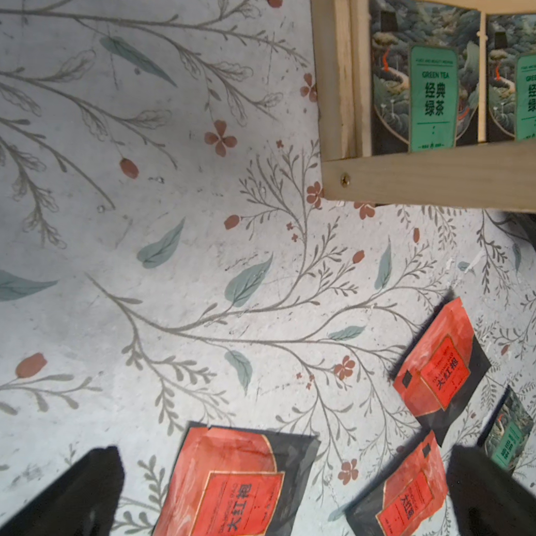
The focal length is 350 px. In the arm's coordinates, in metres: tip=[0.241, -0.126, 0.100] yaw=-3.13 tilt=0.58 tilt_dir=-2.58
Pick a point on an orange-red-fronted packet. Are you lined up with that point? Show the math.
Orange-red-fronted packet: at (241, 473)
Spot straight below the gripper: (193, 348)
Offset right in the image ≈ 0.022 m
Offset up in the image ≈ -0.072 m
Image right, in the arm's axes = (cos(yaw), sin(yaw)) = (cos(-3.13), sin(-3.13)) = (-1.000, -0.012)
Image up, in the arm's axes = (-sin(yaw), cos(yaw)) = (0.012, -1.000)
Move = offset right · image right + offset up · image up = 0.022 · (-1.000, -0.012) + (-0.072) · (0.012, -1.000) = (-0.023, 0.072) m
New position = tip + move = (0.241, -0.126) + (-0.023, 0.072) = (0.218, -0.054) m
Distance to move = √((-0.023)² + 0.072²) = 0.076 m
Lined up (within 0.02 m)? 0.076 ≥ 0.02, so no
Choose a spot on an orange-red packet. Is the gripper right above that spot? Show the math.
Orange-red packet: at (385, 516)
Spot straight below the gripper: (193, 348)
Offset right in the image ≈ 0.133 m
Offset up in the image ≈ -0.148 m
Image right, in the arm's axes = (cos(yaw), sin(yaw)) = (cos(-3.13), sin(-3.13)) = (-1.000, -0.012)
Image up, in the arm's axes = (-sin(yaw), cos(yaw)) = (0.012, -1.000)
Move = offset right · image right + offset up · image up = 0.133 · (-1.000, -0.012) + (-0.148) · (0.012, -1.000) = (-0.135, 0.146) m
New position = tip + move = (0.241, -0.126) + (-0.135, 0.146) = (0.106, 0.020) m
Distance to move = √((-0.135)² + 0.146²) = 0.199 m
Lined up (within 0.02 m)? 0.199 ≥ 0.02, so no
